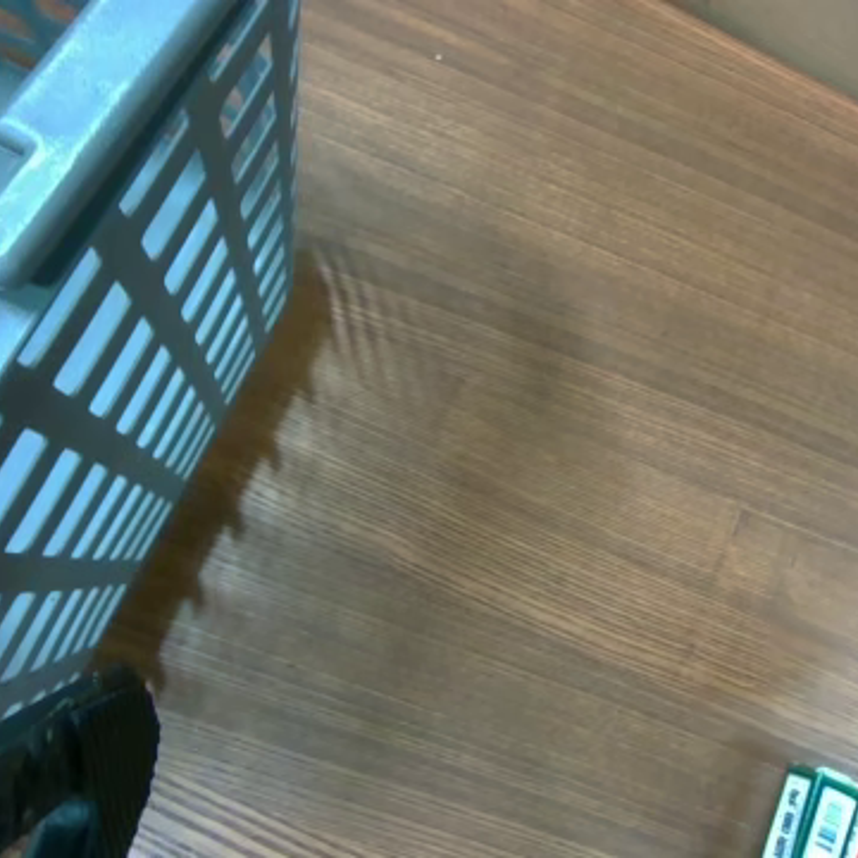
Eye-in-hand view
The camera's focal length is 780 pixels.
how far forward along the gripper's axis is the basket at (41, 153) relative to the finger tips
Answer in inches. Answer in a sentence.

The approach-axis offset between the TCP and the basket at (41, 153) is 1.7 inches.

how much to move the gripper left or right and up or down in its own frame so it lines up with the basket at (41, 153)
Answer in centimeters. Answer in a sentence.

Aligning the claw with the basket at (41, 153) in the gripper frame takes 7.0 centimeters left and 6.0 centimeters up.

